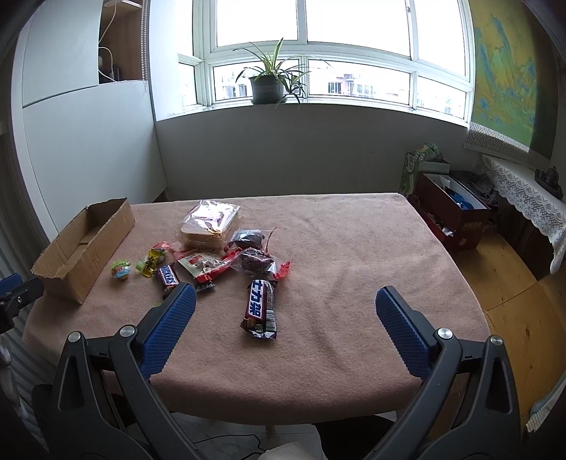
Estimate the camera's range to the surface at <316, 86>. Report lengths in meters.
1.33

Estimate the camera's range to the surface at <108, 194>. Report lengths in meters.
0.52

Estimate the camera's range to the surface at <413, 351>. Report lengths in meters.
0.06

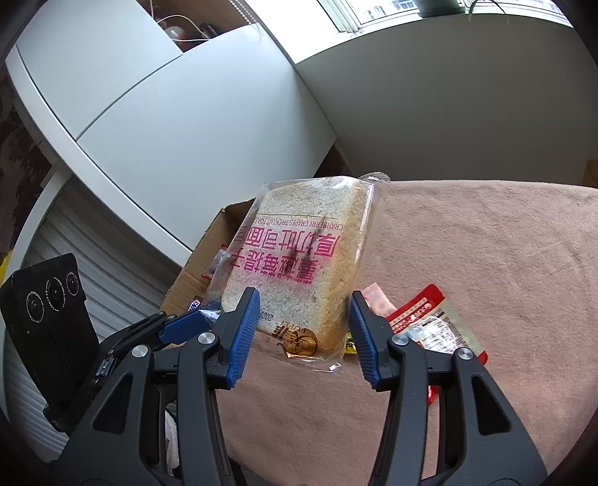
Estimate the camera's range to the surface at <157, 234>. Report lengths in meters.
0.37

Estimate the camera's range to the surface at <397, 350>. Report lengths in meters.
0.07

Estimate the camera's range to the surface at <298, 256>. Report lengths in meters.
0.12

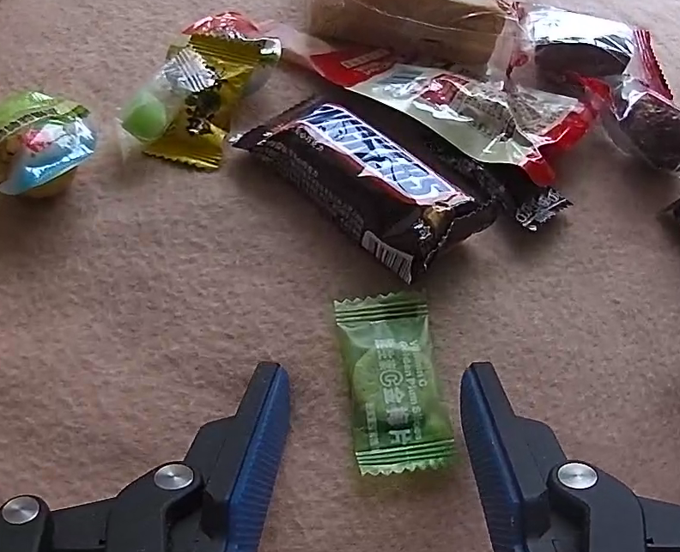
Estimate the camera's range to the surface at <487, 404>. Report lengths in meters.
0.10

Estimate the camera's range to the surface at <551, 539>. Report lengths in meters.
0.07

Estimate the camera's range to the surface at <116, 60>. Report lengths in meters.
0.18

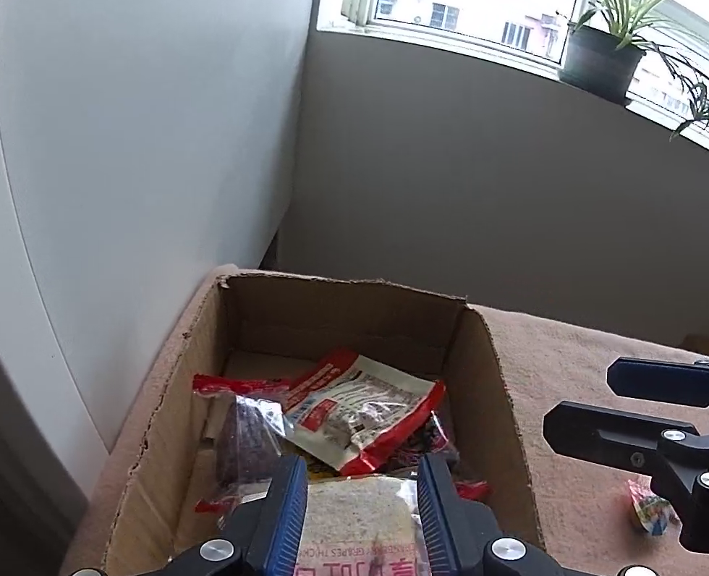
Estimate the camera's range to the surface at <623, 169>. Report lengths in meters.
0.69

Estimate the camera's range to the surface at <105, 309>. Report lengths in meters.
0.23

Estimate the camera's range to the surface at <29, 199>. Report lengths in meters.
0.14

